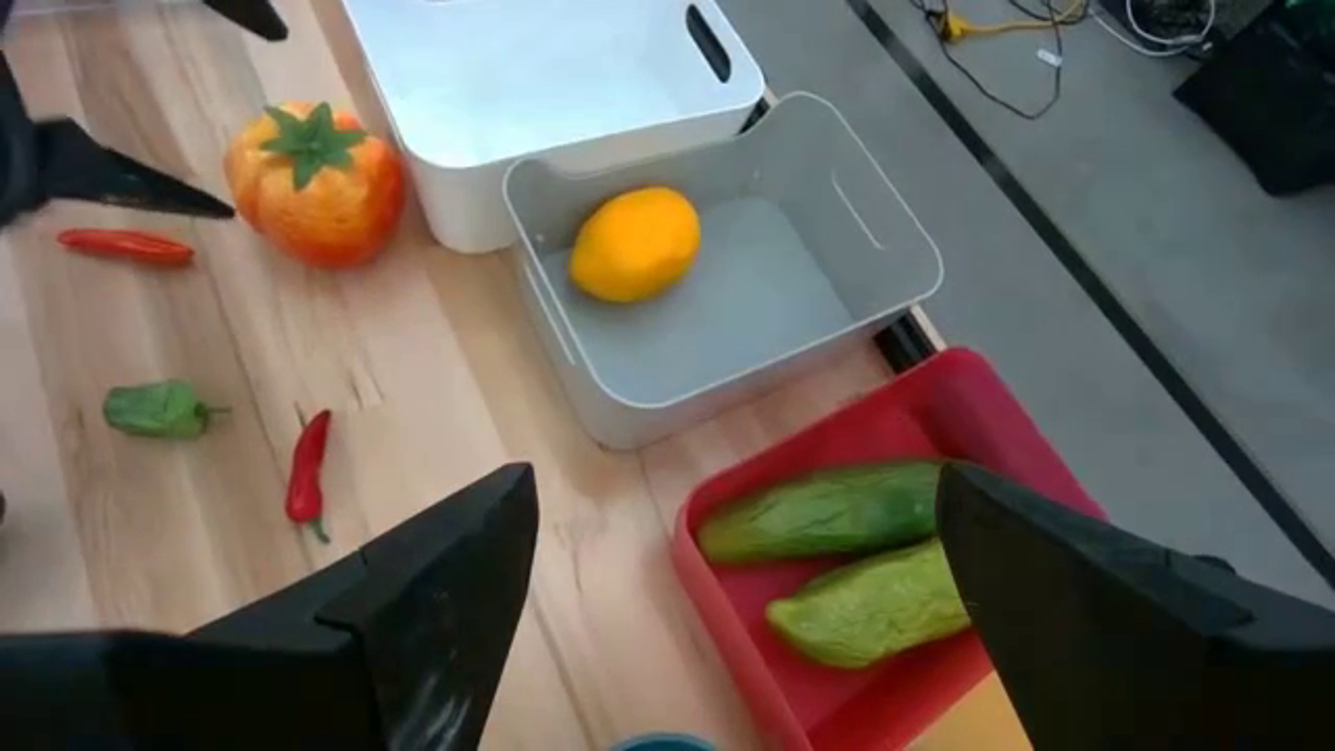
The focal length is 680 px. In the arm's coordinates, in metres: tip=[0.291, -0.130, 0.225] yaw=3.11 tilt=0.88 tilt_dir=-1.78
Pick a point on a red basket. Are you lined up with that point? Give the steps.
Red basket: at (943, 414)
Where the gripper would land if lowered vertically: (591, 659)
Offset right in the image ~ 0.181 m
Offset up in the image ~ 0.128 m
Image right, in the arm's axes = (cos(yaw), sin(yaw)) = (cos(3.11), sin(3.11)) = (-1.000, 0.032)
Image up, in the arm's axes = (-sin(yaw), cos(yaw)) = (-0.032, -1.000)
Move = offset right * image right + offset up * image up = 0.181 * (-1.000, 0.032) + 0.128 * (-0.032, -1.000) = (-0.185, -0.122) m
New position = tip + move = (0.291, -0.130) + (-0.185, -0.122) = (0.106, -0.252) m
Distance to move = sqrt((-0.185)**2 + (-0.122)**2) = 0.222 m
Lined up (within 0.02 m)? 0.222 >= 0.02, so no
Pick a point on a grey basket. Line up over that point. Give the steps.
Grey basket: at (818, 261)
Where the gripper would land if lowered vertically: (591, 659)
Offset right in the image ~ 0.125 m
Offset up in the image ~ 0.233 m
Image right, in the arm's axes = (cos(yaw), sin(yaw)) = (cos(3.11), sin(3.11)) = (-1.000, 0.032)
Image up, in the arm's axes = (-sin(yaw), cos(yaw)) = (-0.032, -1.000)
Move = offset right * image right + offset up * image up = 0.125 * (-1.000, 0.032) + 0.233 * (-0.032, -1.000) = (-0.132, -0.229) m
New position = tip + move = (0.291, -0.130) + (-0.132, -0.229) = (0.159, -0.359) m
Distance to move = sqrt((-0.132)**2 + (-0.229)**2) = 0.264 m
Lined up already (within 0.02 m)? 0.264 >= 0.02, so no
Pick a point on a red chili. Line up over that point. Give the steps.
Red chili: at (117, 243)
Where the gripper would land if lowered vertically: (591, 659)
Offset right in the image ~ -0.245 m
Offset up in the image ~ 0.178 m
Image right, in the arm's axes = (cos(yaw), sin(yaw)) = (cos(3.11), sin(3.11)) = (-1.000, 0.032)
Image up, in the arm's axes = (-sin(yaw), cos(yaw)) = (-0.032, -1.000)
Move = offset right * image right + offset up * image up = -0.245 * (-1.000, 0.032) + 0.178 * (-0.032, -1.000) = (0.239, -0.186) m
New position = tip + move = (0.291, -0.130) + (0.239, -0.186) = (0.530, -0.316) m
Distance to move = sqrt(0.239**2 + (-0.186)**2) = 0.303 m
Lined up already (within 0.02 m)? 0.303 >= 0.02, so no
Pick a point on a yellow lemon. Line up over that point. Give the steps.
Yellow lemon: at (637, 243)
Where the gripper would land if lowered vertically: (591, 659)
Offset right in the image ~ 0.005 m
Offset up in the image ~ 0.193 m
Image right, in the arm's axes = (cos(yaw), sin(yaw)) = (cos(3.11), sin(3.11)) = (-1.000, 0.032)
Image up, in the arm's axes = (-sin(yaw), cos(yaw)) = (-0.032, -1.000)
Move = offset right * image right + offset up * image up = 0.005 * (-1.000, 0.032) + 0.193 * (-0.032, -1.000) = (-0.011, -0.193) m
New position = tip + move = (0.291, -0.130) + (-0.011, -0.193) = (0.280, -0.323) m
Distance to move = sqrt((-0.011)**2 + (-0.193)**2) = 0.193 m
Lined up already (within 0.02 m)? 0.193 >= 0.02, so no
